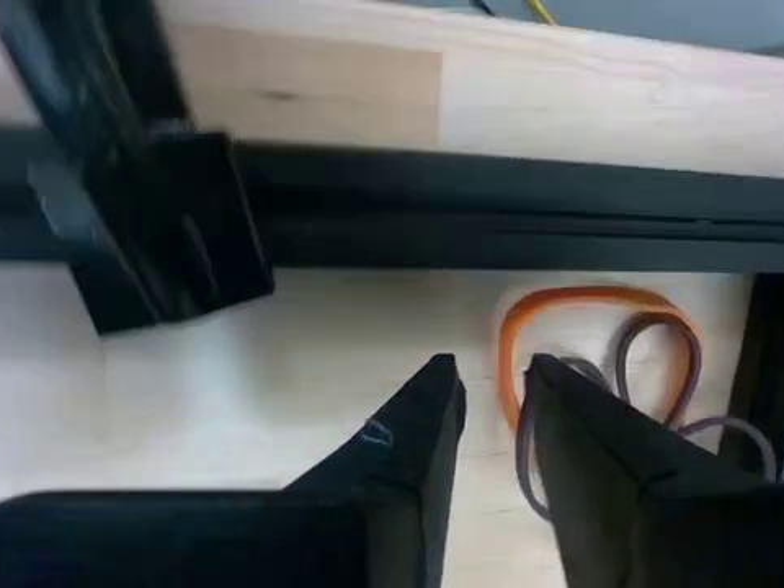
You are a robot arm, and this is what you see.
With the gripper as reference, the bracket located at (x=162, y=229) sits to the left.
